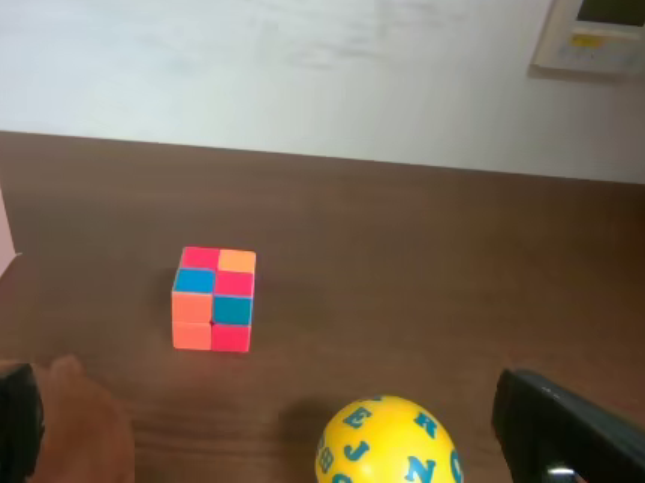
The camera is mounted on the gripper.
What depth direction, closer to the camera or farther from it, takes the yellow letter ball to the colour cube located at 213,289?
farther
in the frame, does the yellow letter ball sit left or right of the colour cube located at 213,289?
right
Ignoring left and right, is the yellow letter ball up or down from the colour cube located at 213,289 in the picture?
down
